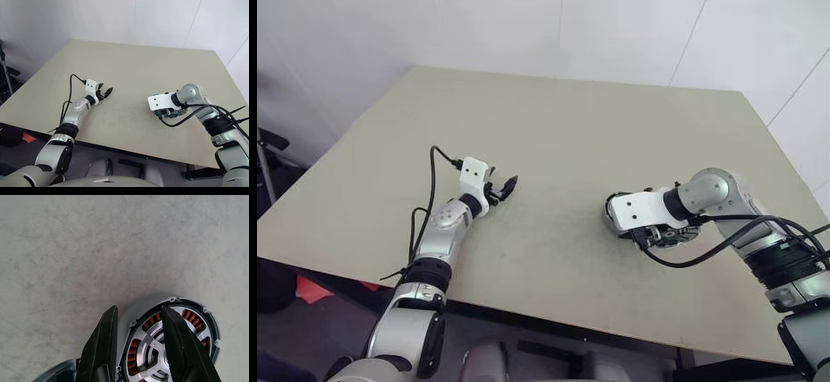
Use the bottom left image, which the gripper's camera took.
Operator: Range to the grey table at column 96, row 241? Round it.
Robot: 13 centimeters
Operator: The motor housing at column 156, row 342 and the spot at column 131, row 282: which one is nearer to the camera?
Robot: The motor housing at column 156, row 342
Operator: Guess how far the spoked rotor at column 150, row 349 is from the lens. Round it.
Robot: 11 centimeters
Operator: What is the Euclidean distance between the grey table at column 96, row 241 and the spoked rotor at column 150, row 349? Round it.
Robot: 9 centimeters
Operator: Would you say the spot at column 130, row 268 sits under 20 centimeters away from the camera?
Robot: Yes
Operator: What distance separates the spot at column 129, row 355 from the motor housing at column 156, row 342? Round it.
Robot: 2 centimeters
Operator: What's the range from the camera to the spot at column 129, row 355? Round it.
Robot: 11 centimeters
Operator: What's the spatial distance between the spot at column 13, row 268 and the spot at column 130, row 268? Round it.
Robot: 9 centimeters
